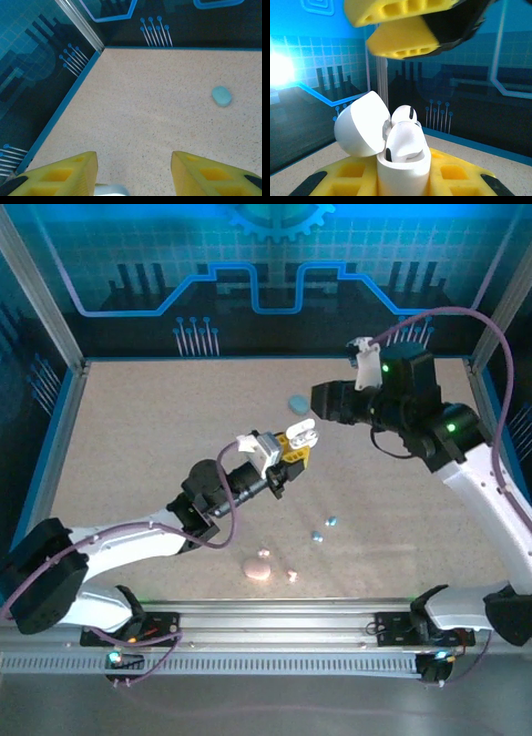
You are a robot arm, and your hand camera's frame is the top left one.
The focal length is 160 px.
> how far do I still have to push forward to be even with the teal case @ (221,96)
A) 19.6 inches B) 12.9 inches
B) 12.9 inches
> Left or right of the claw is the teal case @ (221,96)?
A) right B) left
A) right
